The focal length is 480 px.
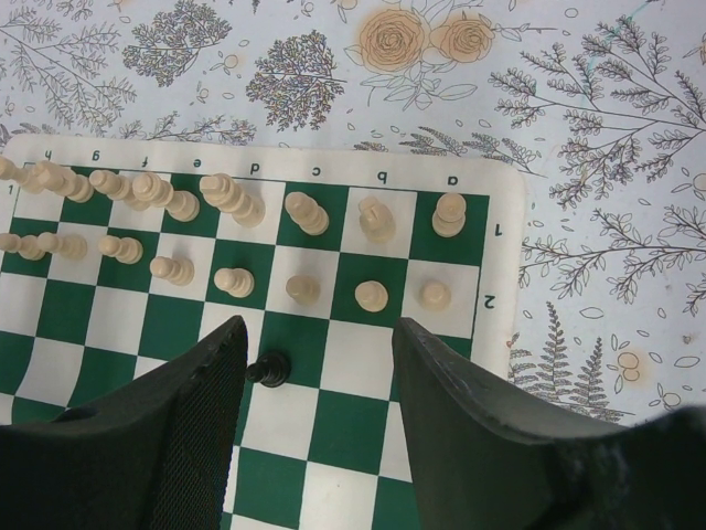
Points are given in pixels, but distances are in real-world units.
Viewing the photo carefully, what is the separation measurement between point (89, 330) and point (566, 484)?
0.29 metres

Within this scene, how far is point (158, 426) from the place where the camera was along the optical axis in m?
0.07

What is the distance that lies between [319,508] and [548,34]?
0.28 metres

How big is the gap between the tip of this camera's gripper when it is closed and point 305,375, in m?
0.11

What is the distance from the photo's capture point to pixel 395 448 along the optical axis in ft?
0.79

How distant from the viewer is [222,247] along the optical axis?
0.27m

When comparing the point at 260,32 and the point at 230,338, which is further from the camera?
the point at 260,32

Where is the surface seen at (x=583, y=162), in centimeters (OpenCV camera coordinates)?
(11.7, -5.2, 25.0)

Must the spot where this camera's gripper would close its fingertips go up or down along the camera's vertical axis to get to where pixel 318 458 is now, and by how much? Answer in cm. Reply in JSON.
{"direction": "down", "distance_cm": 8.1}

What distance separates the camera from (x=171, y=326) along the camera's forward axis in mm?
270

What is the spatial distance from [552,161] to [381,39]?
4.67 inches

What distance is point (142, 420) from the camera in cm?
6.8

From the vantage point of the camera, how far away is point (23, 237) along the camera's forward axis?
0.28 meters

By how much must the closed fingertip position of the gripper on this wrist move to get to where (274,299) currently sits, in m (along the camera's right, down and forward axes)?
(-0.034, -0.001, 0.114)

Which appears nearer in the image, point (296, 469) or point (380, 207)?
point (380, 207)

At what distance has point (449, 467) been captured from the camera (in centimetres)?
8.4

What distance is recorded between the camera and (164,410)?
75mm

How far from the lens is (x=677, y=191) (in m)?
0.24

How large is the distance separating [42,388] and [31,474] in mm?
287

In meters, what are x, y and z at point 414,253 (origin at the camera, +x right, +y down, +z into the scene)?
(0.032, -0.006, 0.255)

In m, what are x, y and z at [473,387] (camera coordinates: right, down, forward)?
(0.022, 0.023, 0.091)

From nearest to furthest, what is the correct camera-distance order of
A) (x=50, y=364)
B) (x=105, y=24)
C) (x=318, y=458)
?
(x=318, y=458)
(x=50, y=364)
(x=105, y=24)

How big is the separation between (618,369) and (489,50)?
178mm

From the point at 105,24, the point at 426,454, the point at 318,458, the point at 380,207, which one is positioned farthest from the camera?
the point at 105,24

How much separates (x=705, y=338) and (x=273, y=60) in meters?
0.27

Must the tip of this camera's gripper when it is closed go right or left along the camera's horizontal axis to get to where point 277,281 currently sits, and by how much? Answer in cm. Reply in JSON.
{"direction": "left", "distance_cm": 3.2}

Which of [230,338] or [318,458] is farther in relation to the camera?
[318,458]
